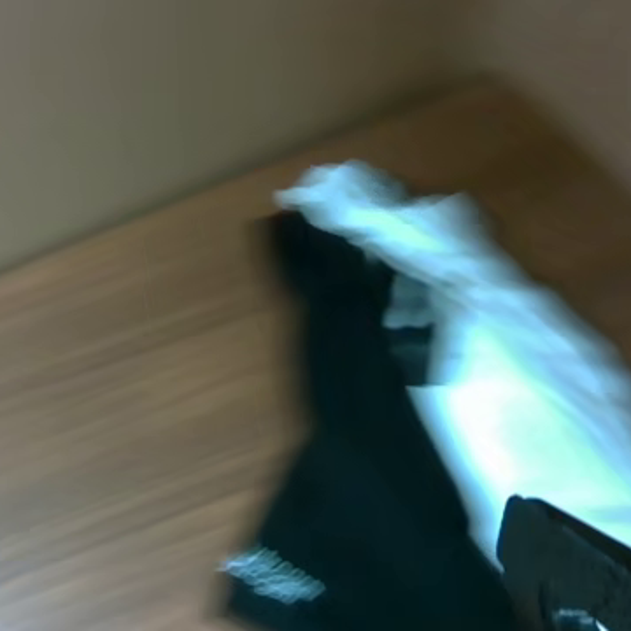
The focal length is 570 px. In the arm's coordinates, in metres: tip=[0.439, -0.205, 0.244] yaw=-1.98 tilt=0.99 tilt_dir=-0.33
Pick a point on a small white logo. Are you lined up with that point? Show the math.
Small white logo: at (279, 581)
Going straight down, the gripper lands at: (305, 619)
Error right in the image ≈ -0.014 m
Error up in the image ≈ 0.019 m
Image right, in the arm's axes = (cos(yaw), sin(yaw)) = (cos(-1.98), sin(-1.98)) = (-0.398, -0.917)
Image up, in the arm's axes = (-sin(yaw), cos(yaw)) = (0.917, -0.398)
Move = error right × image right + error up × image up = -0.014 × (-0.398, -0.917) + 0.019 × (0.917, -0.398) = (0.023, 0.005) m
Target = tip + move = (0.439, -0.205) + (0.023, 0.005) = (0.462, -0.200) m
Distance to move = √(0.023² + 0.005²) = 0.024 m
Lined up (within 0.02 m)? 0.024 ≥ 0.02, so no
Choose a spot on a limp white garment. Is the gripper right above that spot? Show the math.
Limp white garment: at (540, 419)
Going straight down, the gripper lands at: (305, 619)
Error right in the image ≈ 0.129 m
Error up in the image ≈ 0.091 m
Image right, in the arm's axes = (cos(yaw), sin(yaw)) = (cos(-1.98), sin(-1.98)) = (-0.398, -0.917)
Image up, in the arm's axes = (-sin(yaw), cos(yaw)) = (0.917, -0.398)
Move = error right × image right + error up × image up = 0.129 × (-0.398, -0.917) + 0.091 × (0.917, -0.398) = (0.032, -0.155) m
Target = tip + move = (0.439, -0.205) + (0.032, -0.155) = (0.471, -0.360) m
Distance to move = √(0.032² + (-0.155)²) = 0.158 m
Lined up (within 0.02 m)? 0.158 ≥ 0.02, so no
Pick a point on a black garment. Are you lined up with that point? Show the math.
Black garment: at (365, 526)
Going straight down, the gripper lands at: (305, 619)
Error right in the image ≈ 0.036 m
Error up in the image ≈ 0.046 m
Image right, in the arm's axes = (cos(yaw), sin(yaw)) = (cos(-1.98), sin(-1.98)) = (-0.398, -0.917)
Image up, in the arm's axes = (-sin(yaw), cos(yaw)) = (0.917, -0.398)
Move = error right × image right + error up × image up = 0.036 × (-0.398, -0.917) + 0.046 × (0.917, -0.398) = (0.028, -0.051) m
Target = tip + move = (0.439, -0.205) + (0.028, -0.051) = (0.467, -0.256) m
Distance to move = √(0.028² + (-0.051)²) = 0.058 m
Lined up (within 0.02 m)? 0.058 ≥ 0.02, so no
